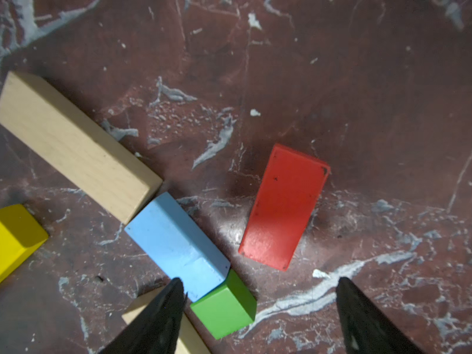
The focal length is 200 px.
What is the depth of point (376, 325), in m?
0.066
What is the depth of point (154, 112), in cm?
11.4
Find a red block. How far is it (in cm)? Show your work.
Location: (296, 175)
Edge pixels: (260, 262), (303, 154)
Apparent span = sqrt((303 - 260)**2 + (262 - 154)**2) = 116 px
Real span ~ 6.1 cm
Distance from the camera = focal length * real span / apparent span = 200 * 6.1 / 116 = 10.5 cm
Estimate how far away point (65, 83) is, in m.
0.116
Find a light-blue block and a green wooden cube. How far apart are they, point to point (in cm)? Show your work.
Light-blue block: pixel (166, 232), depth ~ 11.4 cm
Green wooden cube: pixel (225, 310), depth ~ 12.3 cm
Difference across the image ~ 5.7 cm
Depth difference = 12.3 - 11.4 = 0.9 cm
Straight-line distance = sqrt(difference across the image**2 + depth difference**2) = sqrt(5.7**2 + 0.9**2) = 5.8 cm
